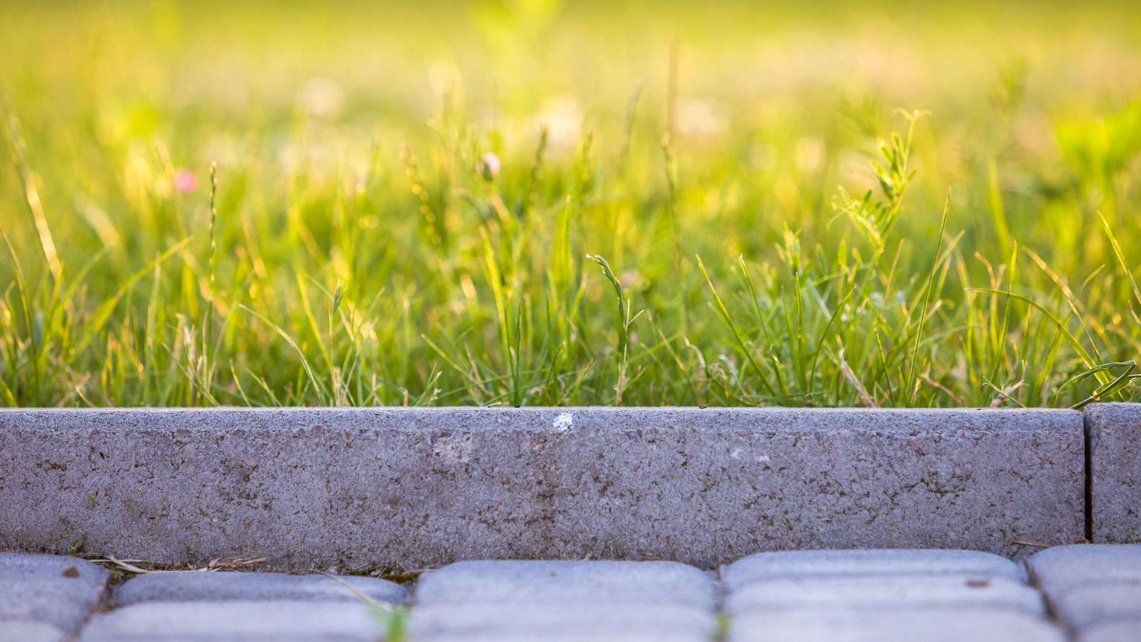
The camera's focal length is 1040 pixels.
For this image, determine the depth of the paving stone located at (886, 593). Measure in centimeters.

That's 66.5 cm.

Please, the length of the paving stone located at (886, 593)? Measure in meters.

close to 0.200 m

